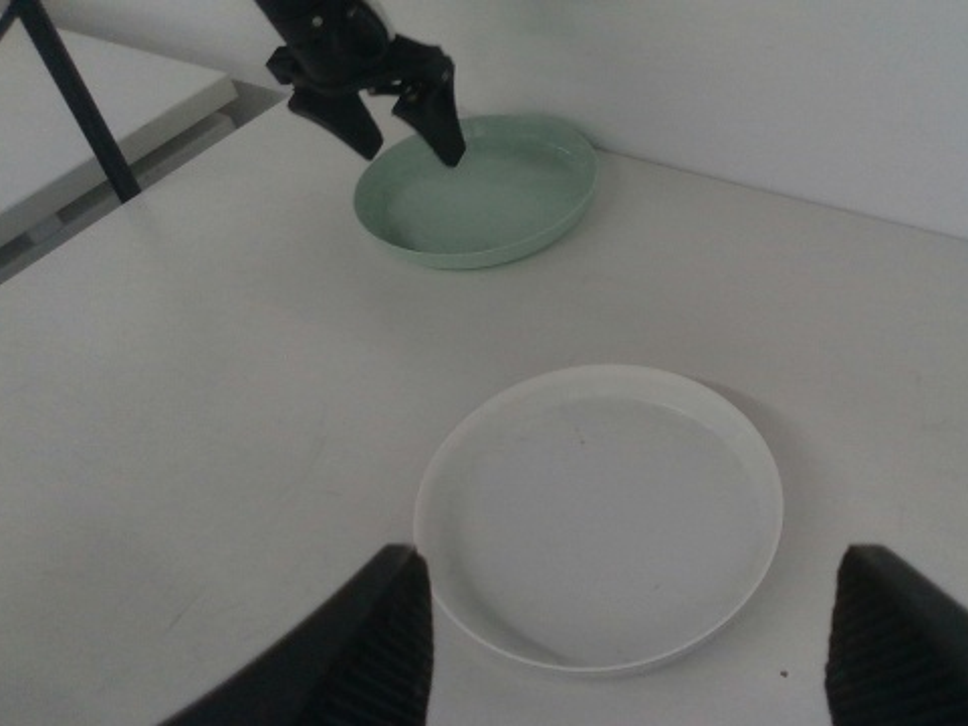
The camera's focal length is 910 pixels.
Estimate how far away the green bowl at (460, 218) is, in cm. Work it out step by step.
Actual size ≈ 18.0 cm
Edge pixels: (370, 229), (594, 155)
Apparent size = √((594 − 370)² + (229 − 155)²) = 236 px
Distance from the camera = focal length × actual size / apparent size = 910 × 18.0 / 236 = 69.4 cm
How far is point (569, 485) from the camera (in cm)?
49.4
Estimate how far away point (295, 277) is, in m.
0.661
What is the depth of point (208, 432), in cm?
55.7
